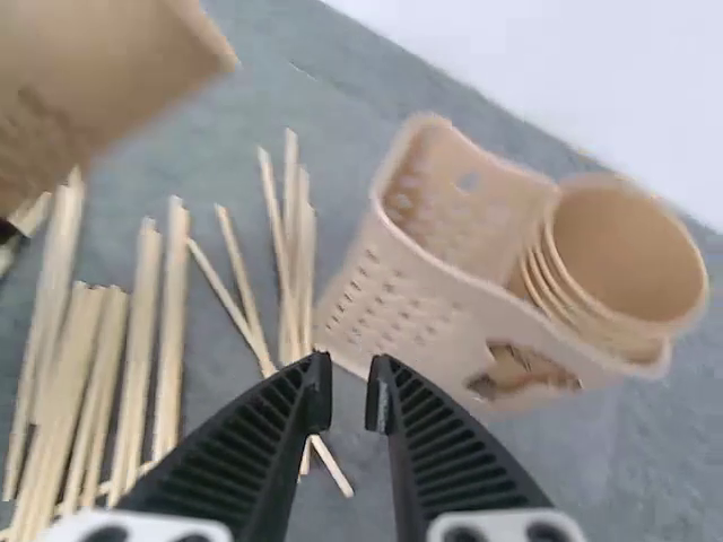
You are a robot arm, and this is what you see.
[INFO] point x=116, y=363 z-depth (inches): 11.9
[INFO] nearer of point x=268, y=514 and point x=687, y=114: point x=268, y=514
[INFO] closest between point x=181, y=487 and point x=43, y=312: point x=181, y=487
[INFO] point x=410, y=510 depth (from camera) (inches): 3.3
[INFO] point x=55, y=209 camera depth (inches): 12.8
